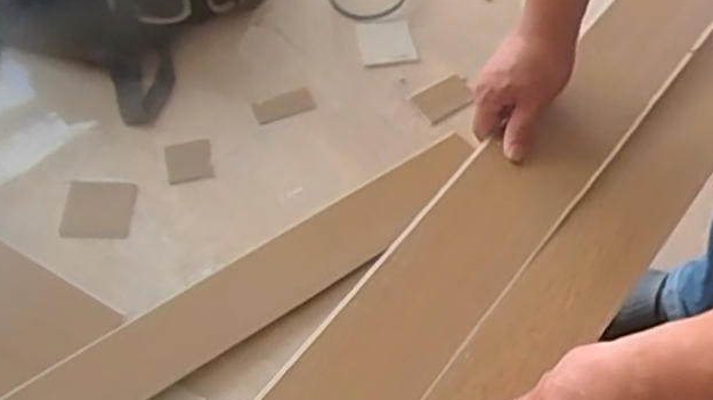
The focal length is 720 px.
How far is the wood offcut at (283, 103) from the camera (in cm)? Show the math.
Edges: (254, 115), (312, 96)
Actual span: about 9.6 cm
Span in pixels = sqrt((312 - 254)^2 + (115 - 96)^2) = 61 px
Distance from the camera = focal length * actual span / span in pixels = 720 * 9.6 / 61 = 113.3 cm
